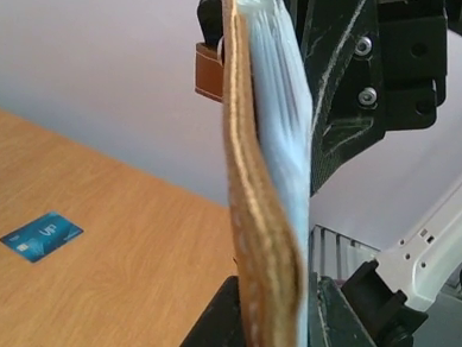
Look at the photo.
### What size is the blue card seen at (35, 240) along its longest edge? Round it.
~3 in.

